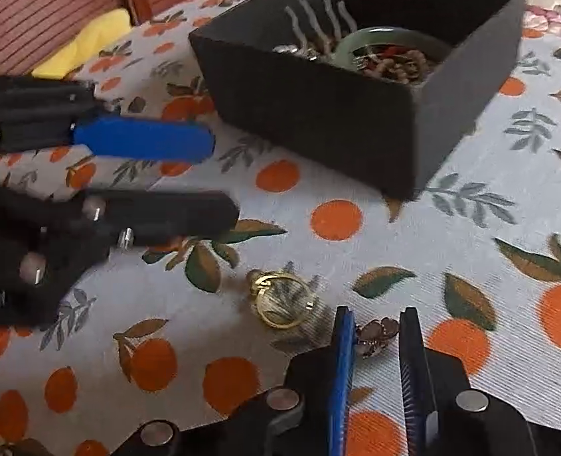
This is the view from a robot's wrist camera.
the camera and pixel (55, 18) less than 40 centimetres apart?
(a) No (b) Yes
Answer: a
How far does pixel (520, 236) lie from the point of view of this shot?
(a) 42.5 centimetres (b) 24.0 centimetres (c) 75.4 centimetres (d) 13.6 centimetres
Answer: d
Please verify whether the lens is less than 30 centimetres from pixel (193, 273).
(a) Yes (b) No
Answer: a
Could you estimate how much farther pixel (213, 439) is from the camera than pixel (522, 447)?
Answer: 2.0 centimetres
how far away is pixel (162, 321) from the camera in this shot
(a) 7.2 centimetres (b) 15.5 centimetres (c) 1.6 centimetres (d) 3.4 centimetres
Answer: b
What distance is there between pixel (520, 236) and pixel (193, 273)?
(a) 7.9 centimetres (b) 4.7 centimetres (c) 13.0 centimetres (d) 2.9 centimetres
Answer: c
